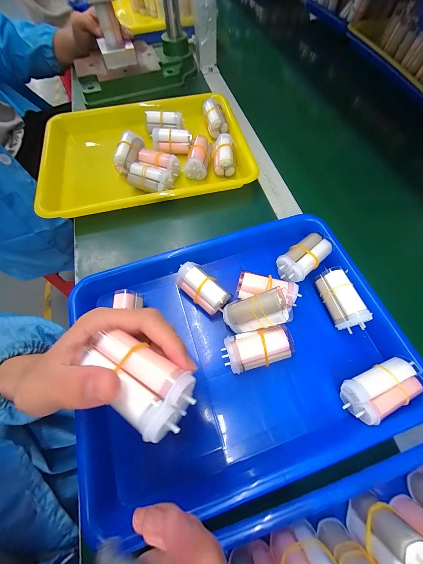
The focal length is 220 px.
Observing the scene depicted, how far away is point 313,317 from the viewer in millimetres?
252

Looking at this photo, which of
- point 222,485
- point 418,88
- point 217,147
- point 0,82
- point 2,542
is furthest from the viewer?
point 0,82

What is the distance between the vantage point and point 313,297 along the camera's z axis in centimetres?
25.7

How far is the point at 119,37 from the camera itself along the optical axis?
436 millimetres

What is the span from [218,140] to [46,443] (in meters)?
0.484

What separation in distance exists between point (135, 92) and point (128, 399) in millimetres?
581

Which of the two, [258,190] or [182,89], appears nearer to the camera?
[258,190]

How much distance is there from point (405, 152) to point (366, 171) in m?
0.084

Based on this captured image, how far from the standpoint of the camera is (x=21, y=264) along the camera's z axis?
67.7 cm

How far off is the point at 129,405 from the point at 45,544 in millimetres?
278

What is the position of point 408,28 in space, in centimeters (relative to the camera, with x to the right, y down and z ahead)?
(39.0, -50.2, 42.7)

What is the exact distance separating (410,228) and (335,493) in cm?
58.3

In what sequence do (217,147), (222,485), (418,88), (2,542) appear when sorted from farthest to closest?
(418,88)
(217,147)
(2,542)
(222,485)

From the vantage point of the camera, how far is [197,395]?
22.3cm

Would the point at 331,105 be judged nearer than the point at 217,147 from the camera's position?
No

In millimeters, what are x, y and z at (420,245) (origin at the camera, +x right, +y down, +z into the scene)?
(482, -84, 496)

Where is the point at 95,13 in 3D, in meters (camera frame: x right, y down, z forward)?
(-0.229, -0.530, 0.426)

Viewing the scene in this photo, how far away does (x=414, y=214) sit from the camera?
1.641ft

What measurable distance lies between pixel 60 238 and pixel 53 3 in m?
1.455

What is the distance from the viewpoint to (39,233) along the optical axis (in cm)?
57.8

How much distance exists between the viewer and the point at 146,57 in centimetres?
47.2

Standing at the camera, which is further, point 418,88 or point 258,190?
point 418,88

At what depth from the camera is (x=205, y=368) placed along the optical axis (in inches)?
9.30
